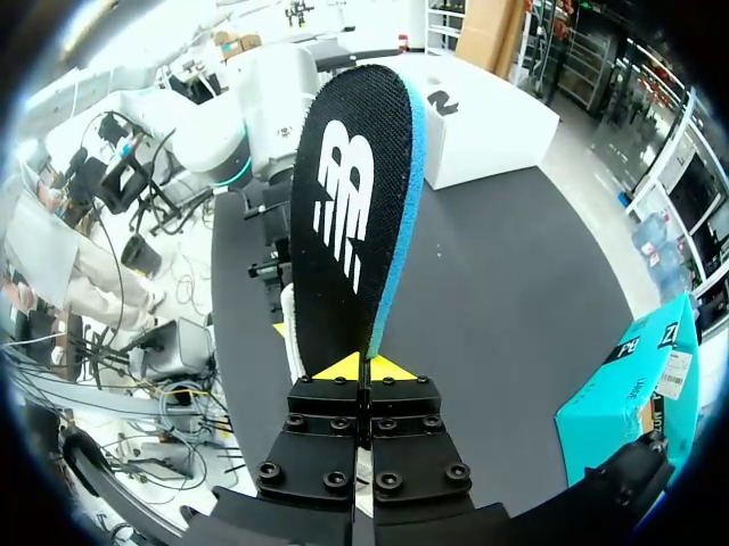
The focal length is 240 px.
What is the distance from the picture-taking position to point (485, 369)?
255 mm

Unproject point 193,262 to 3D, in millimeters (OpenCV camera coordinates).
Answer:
(-1147, -41, 1300)

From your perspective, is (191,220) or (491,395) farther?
(191,220)

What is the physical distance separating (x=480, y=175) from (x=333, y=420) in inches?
17.68

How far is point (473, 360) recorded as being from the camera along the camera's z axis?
262mm

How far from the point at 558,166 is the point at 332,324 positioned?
2447mm

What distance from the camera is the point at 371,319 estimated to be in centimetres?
10.2

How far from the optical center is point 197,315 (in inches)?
44.39

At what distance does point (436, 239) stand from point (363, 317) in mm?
267

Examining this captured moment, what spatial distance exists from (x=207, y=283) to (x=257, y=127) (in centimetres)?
132.6

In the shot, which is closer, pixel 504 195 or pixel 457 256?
pixel 457 256

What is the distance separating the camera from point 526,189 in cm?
38.4

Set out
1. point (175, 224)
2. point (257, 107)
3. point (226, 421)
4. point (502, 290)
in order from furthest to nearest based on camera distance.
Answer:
1. point (175, 224)
2. point (226, 421)
3. point (502, 290)
4. point (257, 107)

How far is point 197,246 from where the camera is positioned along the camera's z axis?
1.357 metres

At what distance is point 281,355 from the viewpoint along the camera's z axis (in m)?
0.281

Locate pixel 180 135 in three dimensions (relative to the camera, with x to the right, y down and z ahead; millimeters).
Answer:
(-222, -158, 190)

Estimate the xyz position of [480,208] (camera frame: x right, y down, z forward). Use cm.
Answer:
(19.0, -10.0, 36.6)

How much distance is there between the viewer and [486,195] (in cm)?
38.0

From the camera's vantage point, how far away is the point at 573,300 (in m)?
0.278

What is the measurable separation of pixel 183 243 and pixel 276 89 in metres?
1.714

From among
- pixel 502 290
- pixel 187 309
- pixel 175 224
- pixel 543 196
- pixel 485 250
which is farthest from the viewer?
pixel 175 224

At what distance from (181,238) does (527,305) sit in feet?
6.523

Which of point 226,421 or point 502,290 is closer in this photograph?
point 502,290
